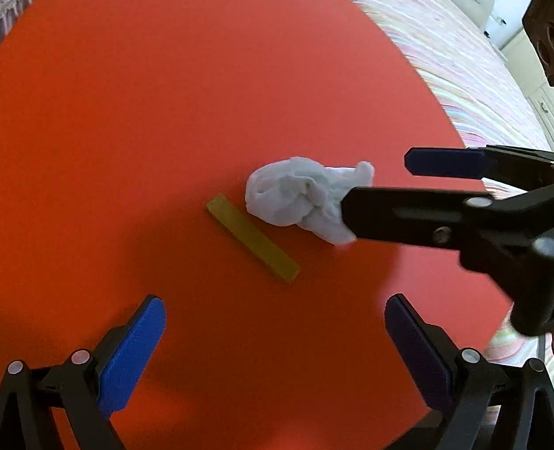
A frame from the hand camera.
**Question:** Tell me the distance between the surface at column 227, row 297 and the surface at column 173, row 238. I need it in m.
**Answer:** approximately 0.041 m

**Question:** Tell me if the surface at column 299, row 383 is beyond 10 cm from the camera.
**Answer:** yes

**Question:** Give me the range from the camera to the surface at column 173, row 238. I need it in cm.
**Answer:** approximately 13.3 cm

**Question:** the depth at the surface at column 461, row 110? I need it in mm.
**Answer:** approximately 432 mm

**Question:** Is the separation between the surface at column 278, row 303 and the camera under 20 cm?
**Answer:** yes

